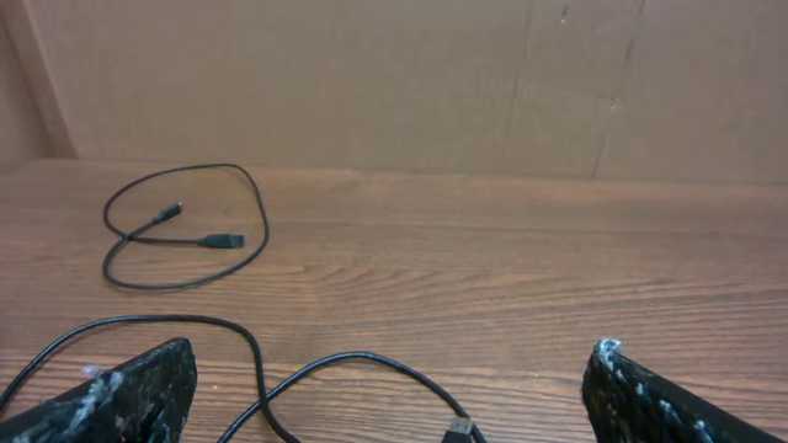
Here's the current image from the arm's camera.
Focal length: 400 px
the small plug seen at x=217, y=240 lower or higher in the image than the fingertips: higher
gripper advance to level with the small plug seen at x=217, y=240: 30.4 cm
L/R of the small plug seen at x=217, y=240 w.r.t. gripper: left
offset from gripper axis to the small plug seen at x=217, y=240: left by 19.1 cm, down by 13.4 cm
